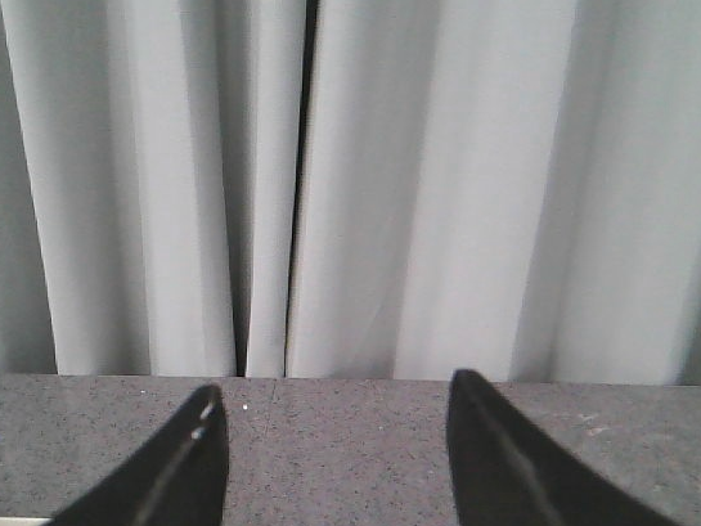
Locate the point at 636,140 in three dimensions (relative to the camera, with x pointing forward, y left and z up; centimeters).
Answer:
(60.4, -26.7, 11.4)

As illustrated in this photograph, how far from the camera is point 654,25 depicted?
22.15 inches

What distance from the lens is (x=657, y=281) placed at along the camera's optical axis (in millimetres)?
648

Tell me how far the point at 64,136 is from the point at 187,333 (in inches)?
8.77

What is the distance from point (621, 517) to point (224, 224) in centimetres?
55.9

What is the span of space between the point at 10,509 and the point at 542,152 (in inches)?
20.89

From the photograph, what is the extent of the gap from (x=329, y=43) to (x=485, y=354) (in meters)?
0.352

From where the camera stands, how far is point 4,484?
1.694 feet

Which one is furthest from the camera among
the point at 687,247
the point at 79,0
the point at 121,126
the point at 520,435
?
the point at 687,247

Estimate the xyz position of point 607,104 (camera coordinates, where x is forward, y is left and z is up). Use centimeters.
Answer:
(59.8, -23.8, 14.7)

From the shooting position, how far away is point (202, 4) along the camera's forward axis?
1.699ft

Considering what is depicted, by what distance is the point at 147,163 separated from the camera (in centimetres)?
58.0

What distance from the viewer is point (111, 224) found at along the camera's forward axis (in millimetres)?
629

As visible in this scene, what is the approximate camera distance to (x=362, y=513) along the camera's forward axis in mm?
504

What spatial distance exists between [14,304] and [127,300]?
4.65 inches

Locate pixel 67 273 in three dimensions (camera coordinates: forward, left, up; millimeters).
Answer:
(617, 278, -10)

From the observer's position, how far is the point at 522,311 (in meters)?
0.644

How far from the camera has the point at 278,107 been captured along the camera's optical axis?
54.6 centimetres

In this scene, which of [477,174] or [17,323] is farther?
[17,323]

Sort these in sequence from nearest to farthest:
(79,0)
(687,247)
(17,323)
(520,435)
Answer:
(520,435) → (79,0) → (687,247) → (17,323)

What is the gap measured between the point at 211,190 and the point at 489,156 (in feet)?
0.852

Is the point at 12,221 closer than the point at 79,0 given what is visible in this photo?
No

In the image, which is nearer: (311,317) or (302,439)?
(302,439)
